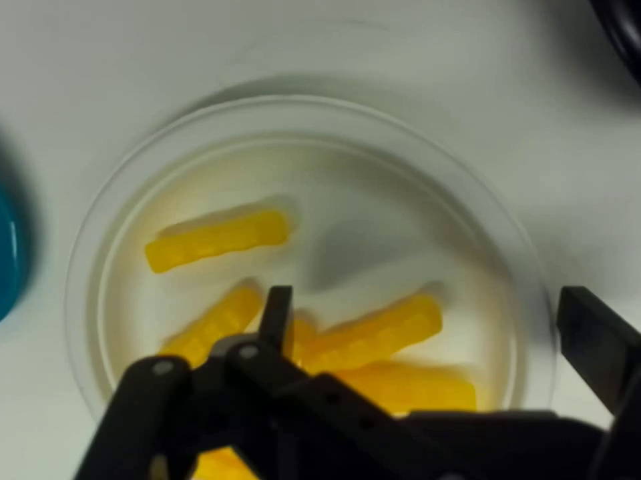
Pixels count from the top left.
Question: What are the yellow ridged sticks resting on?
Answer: The yellow sticks are on a round, pale dish.

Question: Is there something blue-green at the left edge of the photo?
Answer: Yes, there is

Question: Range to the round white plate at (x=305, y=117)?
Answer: Maybe 15.7 cm.

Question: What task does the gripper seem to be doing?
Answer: Picking up food-like pieces

